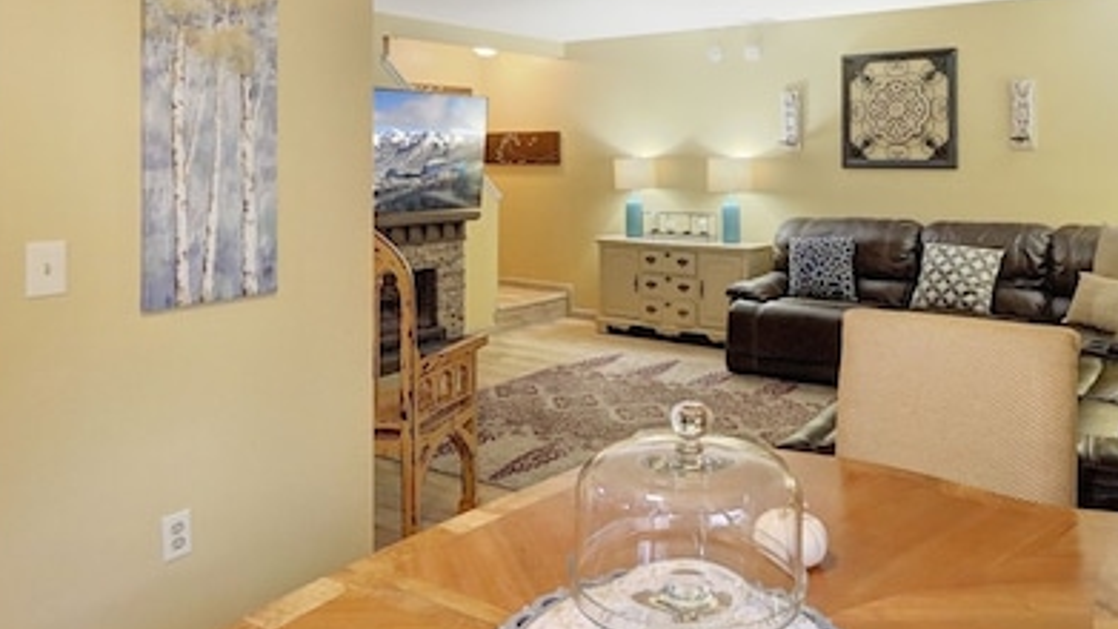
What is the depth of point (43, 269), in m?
2.01
